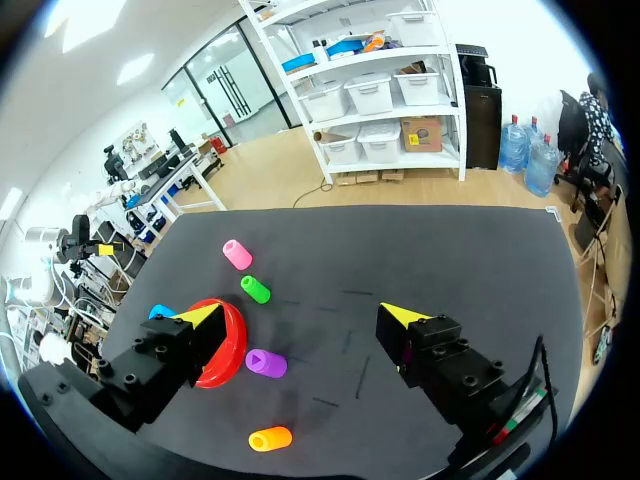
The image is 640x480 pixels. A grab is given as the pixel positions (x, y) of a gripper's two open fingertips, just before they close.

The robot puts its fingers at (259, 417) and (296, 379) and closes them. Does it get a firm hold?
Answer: No

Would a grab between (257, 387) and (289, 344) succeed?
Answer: Yes

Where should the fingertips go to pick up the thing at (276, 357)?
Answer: [[263, 382], [274, 346]]

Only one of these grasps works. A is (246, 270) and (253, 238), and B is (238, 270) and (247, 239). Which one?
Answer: B

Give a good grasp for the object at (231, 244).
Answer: [[228, 265], [248, 245]]

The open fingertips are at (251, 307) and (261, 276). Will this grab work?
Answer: Yes

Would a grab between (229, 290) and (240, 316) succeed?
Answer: No

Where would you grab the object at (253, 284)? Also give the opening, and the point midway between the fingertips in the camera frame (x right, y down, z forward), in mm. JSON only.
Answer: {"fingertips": [[248, 302], [266, 281]], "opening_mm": 46, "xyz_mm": [-81, 95, 328]}

